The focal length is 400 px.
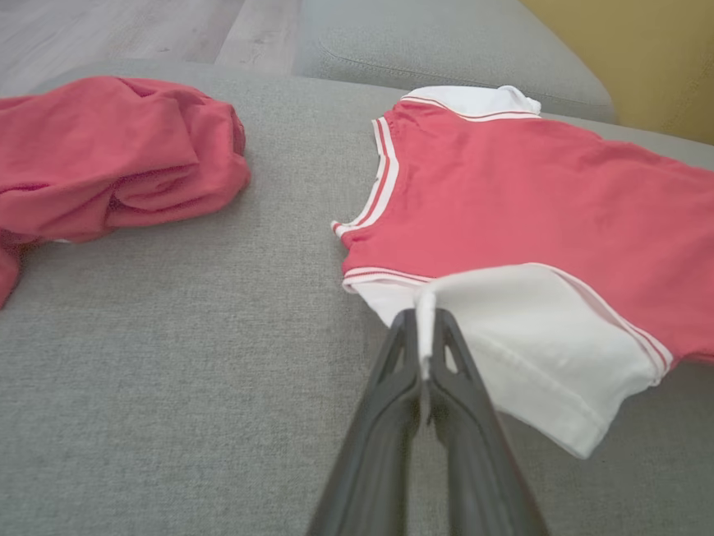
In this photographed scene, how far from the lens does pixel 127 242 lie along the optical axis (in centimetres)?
25.2

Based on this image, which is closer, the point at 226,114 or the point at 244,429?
the point at 244,429

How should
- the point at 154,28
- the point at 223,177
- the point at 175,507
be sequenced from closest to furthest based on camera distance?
the point at 175,507 → the point at 223,177 → the point at 154,28

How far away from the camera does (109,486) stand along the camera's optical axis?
174mm

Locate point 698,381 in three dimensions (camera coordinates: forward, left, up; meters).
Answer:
(0.221, -0.220, -0.073)

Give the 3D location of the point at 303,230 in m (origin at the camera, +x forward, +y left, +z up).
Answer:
(0.269, 0.033, 0.024)

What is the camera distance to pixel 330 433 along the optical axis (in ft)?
0.628

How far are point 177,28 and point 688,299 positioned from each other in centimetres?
166.2

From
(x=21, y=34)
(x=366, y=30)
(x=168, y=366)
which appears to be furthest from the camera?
(x=21, y=34)

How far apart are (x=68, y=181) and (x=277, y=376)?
134 mm

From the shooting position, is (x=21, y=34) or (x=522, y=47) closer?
(x=522, y=47)

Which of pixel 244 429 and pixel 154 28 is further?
pixel 154 28

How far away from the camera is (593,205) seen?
305 millimetres

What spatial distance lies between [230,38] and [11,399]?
5.014 feet

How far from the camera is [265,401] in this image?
0.199m

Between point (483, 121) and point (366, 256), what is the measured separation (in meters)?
0.227

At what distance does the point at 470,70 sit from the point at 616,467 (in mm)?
602

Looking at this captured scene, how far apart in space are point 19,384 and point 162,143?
130mm

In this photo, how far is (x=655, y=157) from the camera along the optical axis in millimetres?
365

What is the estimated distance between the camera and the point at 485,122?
376mm

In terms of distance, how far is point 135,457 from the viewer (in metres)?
0.181

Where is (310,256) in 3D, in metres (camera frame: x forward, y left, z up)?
(0.255, 0.027, 0.007)

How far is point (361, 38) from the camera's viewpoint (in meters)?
0.625
